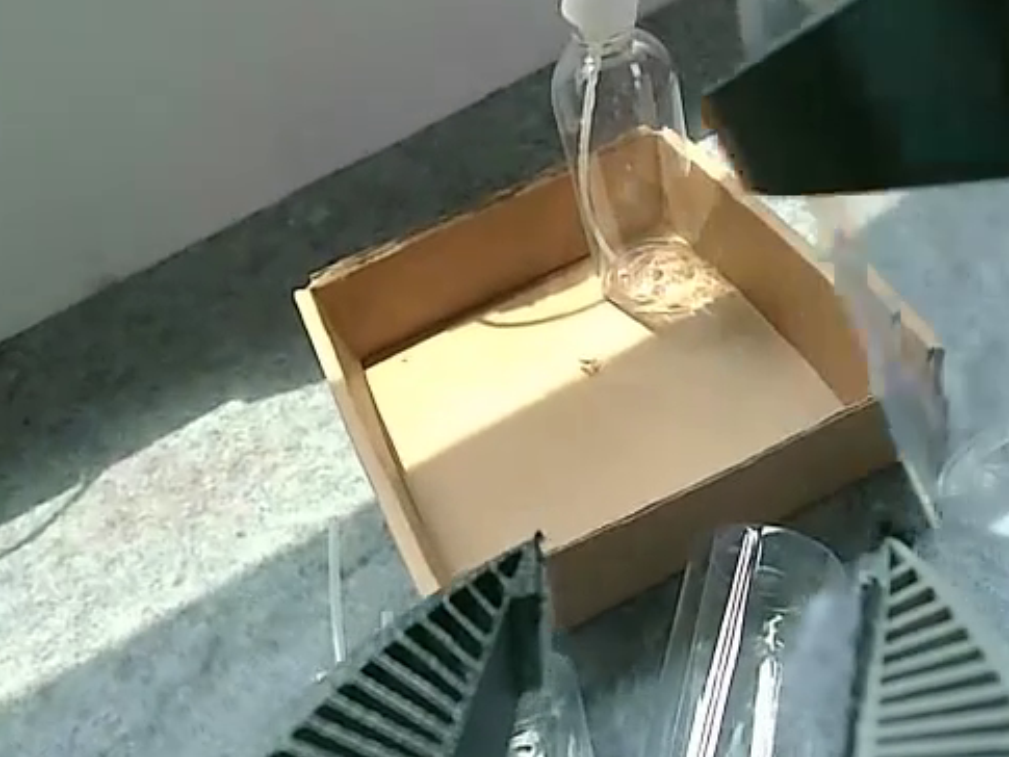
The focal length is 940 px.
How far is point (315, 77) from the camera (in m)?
0.425
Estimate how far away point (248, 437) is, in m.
0.349
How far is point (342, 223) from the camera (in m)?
0.427
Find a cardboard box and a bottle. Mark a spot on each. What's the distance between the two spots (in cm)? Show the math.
Cardboard box: pixel (510, 406), depth ≈ 33.1 cm
Bottle: pixel (616, 96), depth ≈ 29.5 cm
Offset in the image plane ≈ 10.3 cm
Depth offset = 33.1 − 29.5 = 3.6 cm
Total distance = √(offset in the image plane² + depth offset²) = √(10.3² + 3.6²) = 10.9 cm
